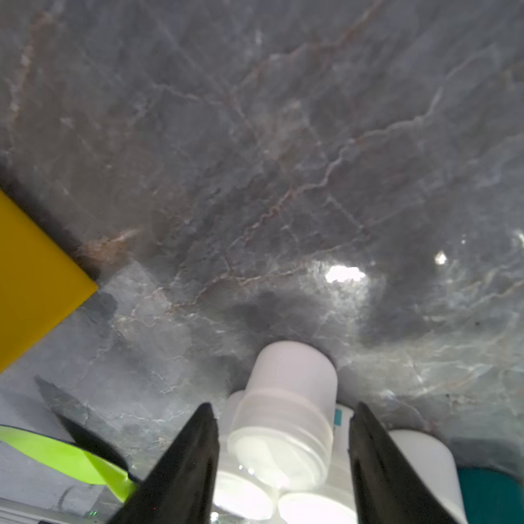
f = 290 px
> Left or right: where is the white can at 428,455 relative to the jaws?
Right.
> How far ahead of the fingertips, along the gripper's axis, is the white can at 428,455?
0.7cm.
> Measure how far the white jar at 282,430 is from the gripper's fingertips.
0.8cm.
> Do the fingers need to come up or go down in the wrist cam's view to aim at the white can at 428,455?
Down.
